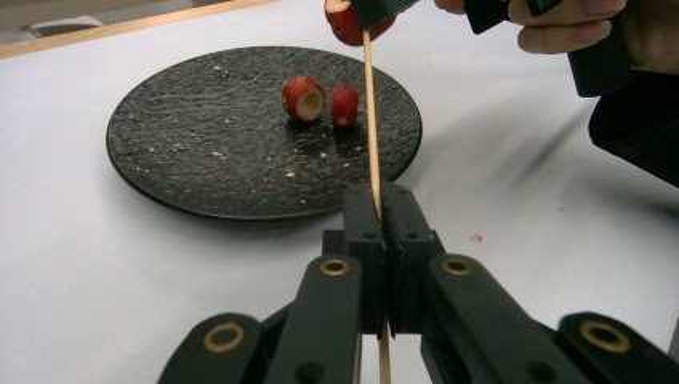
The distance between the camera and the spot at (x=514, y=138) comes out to 0.28 m.
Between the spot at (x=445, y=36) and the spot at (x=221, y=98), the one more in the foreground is the spot at (x=221, y=98).
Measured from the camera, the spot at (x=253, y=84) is 0.29 m away.
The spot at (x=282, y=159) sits 0.23 m from the camera.
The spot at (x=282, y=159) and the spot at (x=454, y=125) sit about 0.15 m from each other.
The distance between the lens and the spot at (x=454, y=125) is 0.28 m.
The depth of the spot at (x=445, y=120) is 0.29 m.
